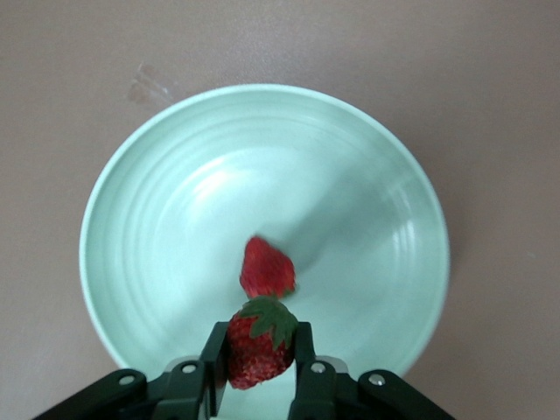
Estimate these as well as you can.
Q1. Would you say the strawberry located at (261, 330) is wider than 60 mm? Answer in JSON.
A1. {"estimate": false}

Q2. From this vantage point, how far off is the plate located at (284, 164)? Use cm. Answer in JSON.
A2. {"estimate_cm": 19.0}

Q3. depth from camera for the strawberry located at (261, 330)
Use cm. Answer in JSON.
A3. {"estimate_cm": 14.0}

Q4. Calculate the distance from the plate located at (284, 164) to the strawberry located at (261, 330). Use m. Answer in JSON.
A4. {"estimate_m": 0.091}

